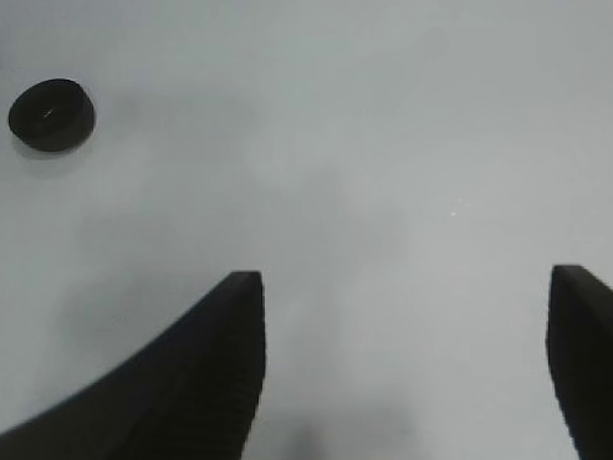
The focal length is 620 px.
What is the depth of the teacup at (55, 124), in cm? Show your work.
True span ~ 4.8 cm
Endpoints: (35, 84), (68, 151)
Apparent span = sqrt((68 - 35)**2 + (151 - 84)**2) = 75 px
Depth = focal length * true span / apparent span = 620 * 4.8 / 75 = 39.7 cm
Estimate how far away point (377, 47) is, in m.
0.449
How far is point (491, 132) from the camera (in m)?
0.408
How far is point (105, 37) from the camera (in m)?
0.456
